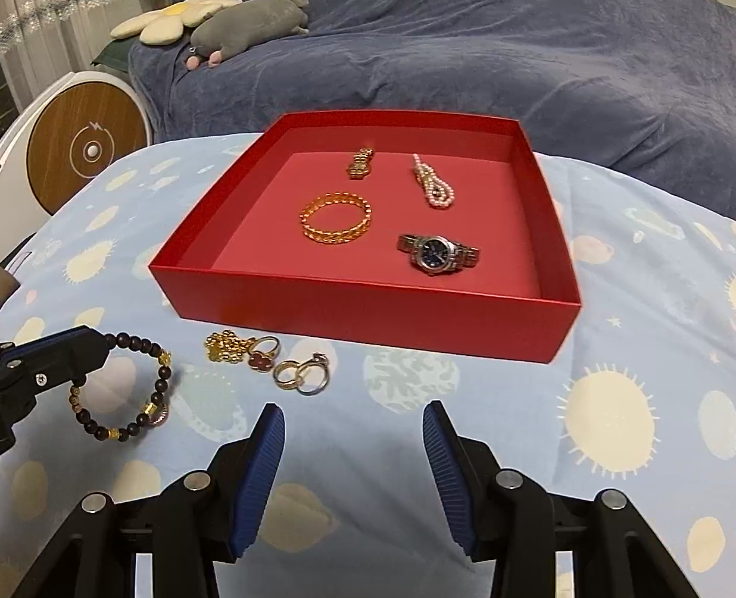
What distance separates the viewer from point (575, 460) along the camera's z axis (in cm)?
14.7

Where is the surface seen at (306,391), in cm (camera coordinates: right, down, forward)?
(-3.2, 4.9, 18.7)

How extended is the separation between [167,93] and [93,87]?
0.869ft

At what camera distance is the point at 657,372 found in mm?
171

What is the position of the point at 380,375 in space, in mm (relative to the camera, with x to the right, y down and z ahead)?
(7, 40, 191)

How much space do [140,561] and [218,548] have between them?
12.7 cm

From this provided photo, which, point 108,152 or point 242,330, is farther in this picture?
point 108,152

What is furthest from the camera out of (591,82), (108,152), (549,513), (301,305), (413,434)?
(108,152)

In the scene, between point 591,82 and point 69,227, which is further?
point 591,82

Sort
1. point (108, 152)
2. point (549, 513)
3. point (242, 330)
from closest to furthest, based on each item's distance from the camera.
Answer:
point (549, 513)
point (242, 330)
point (108, 152)

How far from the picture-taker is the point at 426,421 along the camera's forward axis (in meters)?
0.114

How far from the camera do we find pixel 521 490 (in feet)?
0.231

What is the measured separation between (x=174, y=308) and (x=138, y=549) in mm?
186

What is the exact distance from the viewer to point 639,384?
0.168 m

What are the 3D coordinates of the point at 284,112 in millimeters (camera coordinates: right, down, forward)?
(-213, -492, 855)

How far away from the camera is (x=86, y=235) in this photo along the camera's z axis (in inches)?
12.91

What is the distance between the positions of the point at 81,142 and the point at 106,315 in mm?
923

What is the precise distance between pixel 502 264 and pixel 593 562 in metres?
0.208

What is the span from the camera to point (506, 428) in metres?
0.164

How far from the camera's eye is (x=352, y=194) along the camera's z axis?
0.294m

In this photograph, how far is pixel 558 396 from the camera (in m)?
0.172

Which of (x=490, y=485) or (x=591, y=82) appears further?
(x=591, y=82)

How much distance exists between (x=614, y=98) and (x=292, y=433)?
872 mm
